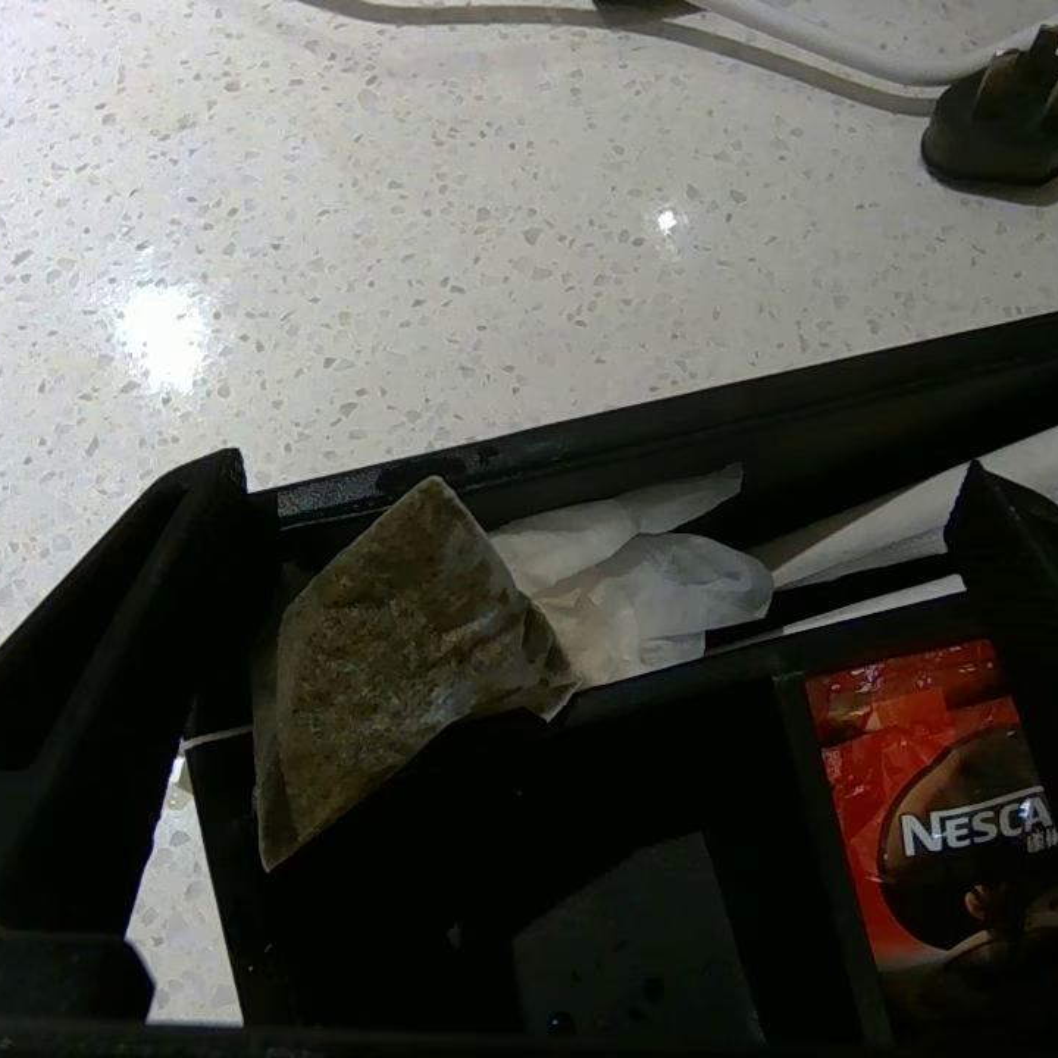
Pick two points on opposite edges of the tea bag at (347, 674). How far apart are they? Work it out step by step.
Real size: about 3.6 cm
Edges: (256, 725), (515, 582)
Size in the image = sqrt((515 - 256)^2 + (725 - 582)^2) = 296 px
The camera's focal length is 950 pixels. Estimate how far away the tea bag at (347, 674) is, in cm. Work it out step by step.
Distance = focal length * real size / size in the image = 950 * 3.6 / 296 = 11.6 cm
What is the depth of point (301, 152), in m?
0.254
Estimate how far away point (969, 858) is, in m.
0.159
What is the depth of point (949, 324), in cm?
24.9
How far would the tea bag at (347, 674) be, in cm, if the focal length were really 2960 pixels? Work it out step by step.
Distance = focal length * real size / size in the image = 2960 * 3.6 / 296 = 36.0 cm
